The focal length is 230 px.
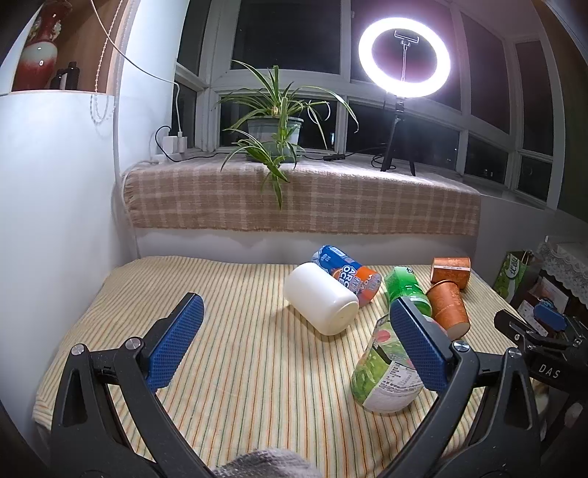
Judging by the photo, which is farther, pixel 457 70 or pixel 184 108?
pixel 457 70

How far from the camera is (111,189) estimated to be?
394mm

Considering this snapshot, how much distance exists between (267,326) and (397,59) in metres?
0.702

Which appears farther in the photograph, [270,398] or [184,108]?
[184,108]

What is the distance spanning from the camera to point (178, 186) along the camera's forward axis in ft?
1.406

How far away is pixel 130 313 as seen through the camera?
279 millimetres

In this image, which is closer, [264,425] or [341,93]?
[264,425]

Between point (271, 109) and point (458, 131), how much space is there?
1.386 m

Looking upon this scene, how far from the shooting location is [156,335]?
0.065 meters

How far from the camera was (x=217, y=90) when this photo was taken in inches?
37.73

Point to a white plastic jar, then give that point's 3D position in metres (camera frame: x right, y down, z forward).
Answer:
(320,298), at (0.033, 0.085, 0.284)

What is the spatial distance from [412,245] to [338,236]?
0.203 meters

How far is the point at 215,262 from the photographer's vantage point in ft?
1.521

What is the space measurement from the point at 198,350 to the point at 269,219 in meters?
0.297

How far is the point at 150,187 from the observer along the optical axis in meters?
0.422

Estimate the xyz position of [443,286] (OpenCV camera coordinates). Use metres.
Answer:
(0.240, 0.087, 0.301)

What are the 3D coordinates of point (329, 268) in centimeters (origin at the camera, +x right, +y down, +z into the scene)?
(5.9, 6.1, 38.1)

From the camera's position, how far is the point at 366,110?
1.090 metres
